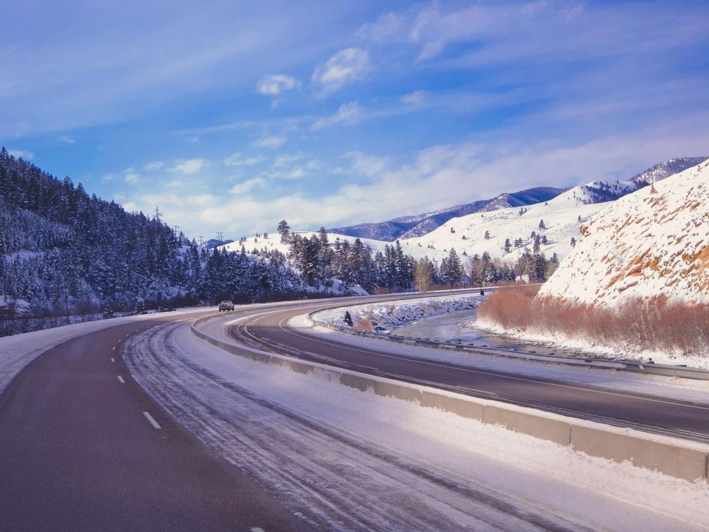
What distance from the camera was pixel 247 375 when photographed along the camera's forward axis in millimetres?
18909

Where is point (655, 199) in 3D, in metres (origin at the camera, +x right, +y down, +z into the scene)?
(21.27, -4.68, 42.83)

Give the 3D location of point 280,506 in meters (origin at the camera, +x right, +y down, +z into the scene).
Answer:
(-0.83, 2.69, 6.40)

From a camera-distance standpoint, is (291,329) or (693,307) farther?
(291,329)

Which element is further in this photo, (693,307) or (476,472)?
(693,307)

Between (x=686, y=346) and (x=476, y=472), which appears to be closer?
(x=476, y=472)

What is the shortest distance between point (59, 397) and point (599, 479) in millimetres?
13074

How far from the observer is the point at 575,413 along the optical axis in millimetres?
11790

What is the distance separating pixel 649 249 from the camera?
37316 mm

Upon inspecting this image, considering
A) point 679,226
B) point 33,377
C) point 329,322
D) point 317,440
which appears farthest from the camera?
point 329,322

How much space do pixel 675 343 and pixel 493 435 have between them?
21246 millimetres

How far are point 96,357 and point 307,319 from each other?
1047 inches

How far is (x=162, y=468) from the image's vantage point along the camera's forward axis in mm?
7909

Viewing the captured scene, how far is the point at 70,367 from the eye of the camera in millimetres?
21841

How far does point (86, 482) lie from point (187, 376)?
38.4 feet

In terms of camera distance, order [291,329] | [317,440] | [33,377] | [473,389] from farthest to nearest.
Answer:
[291,329]
[33,377]
[473,389]
[317,440]

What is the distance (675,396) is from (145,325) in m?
45.6

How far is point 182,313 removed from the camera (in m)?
72.5

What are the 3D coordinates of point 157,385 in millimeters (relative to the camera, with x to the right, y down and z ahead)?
(-5865, 3540, 16853)

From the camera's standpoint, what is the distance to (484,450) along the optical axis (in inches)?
350

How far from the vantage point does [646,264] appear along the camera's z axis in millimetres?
36349

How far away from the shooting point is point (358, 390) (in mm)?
13657

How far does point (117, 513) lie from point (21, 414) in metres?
7.69
